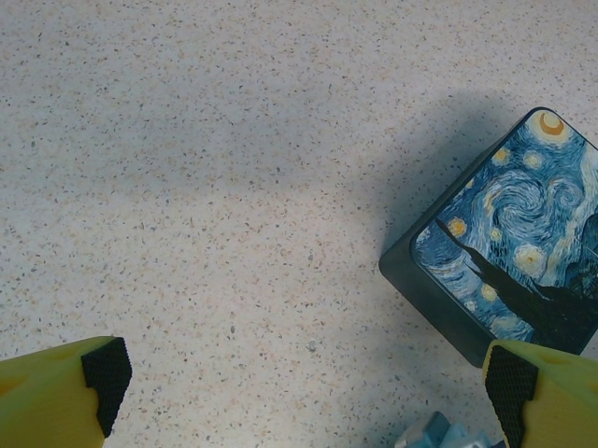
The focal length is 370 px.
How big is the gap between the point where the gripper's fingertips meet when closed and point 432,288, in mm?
176

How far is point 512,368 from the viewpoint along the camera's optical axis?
0.267 ft

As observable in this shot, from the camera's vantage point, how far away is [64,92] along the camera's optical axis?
32.5 cm

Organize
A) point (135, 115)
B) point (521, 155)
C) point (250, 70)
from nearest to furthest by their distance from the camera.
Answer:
point (521, 155), point (135, 115), point (250, 70)

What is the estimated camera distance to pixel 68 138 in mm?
314

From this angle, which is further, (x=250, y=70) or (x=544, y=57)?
(x=544, y=57)

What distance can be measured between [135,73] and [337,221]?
234mm

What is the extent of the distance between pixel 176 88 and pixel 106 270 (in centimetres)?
17.6

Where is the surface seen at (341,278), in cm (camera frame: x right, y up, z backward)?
(3.6, -4.6, -30.5)

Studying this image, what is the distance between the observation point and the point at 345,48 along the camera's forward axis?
37.0cm

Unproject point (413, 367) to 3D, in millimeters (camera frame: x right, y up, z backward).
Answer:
(92, -116, -292)

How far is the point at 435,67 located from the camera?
375mm

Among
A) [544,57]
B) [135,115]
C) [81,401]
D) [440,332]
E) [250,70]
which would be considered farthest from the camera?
[544,57]

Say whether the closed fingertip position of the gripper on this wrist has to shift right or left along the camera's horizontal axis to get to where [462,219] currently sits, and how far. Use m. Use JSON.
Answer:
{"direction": "right", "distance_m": 0.110}

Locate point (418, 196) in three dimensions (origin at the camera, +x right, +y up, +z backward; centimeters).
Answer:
(10.9, 2.5, -33.3)

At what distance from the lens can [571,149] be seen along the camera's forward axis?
0.895 feet

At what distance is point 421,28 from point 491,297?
0.299 meters

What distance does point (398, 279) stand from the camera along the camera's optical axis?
28.5cm

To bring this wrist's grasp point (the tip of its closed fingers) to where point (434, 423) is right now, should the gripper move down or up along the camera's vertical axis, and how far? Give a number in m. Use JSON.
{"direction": "down", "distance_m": 0.081}

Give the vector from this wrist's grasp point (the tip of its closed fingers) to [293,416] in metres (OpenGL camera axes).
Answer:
(-0.005, -0.112, -0.180)

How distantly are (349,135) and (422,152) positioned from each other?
2.82 inches

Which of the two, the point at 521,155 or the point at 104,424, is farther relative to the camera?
the point at 521,155

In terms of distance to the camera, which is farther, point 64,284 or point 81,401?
point 64,284

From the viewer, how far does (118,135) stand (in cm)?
31.9

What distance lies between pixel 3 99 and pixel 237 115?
20.5 centimetres

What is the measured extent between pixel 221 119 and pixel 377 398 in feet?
0.892

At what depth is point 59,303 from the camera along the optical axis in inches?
10.94
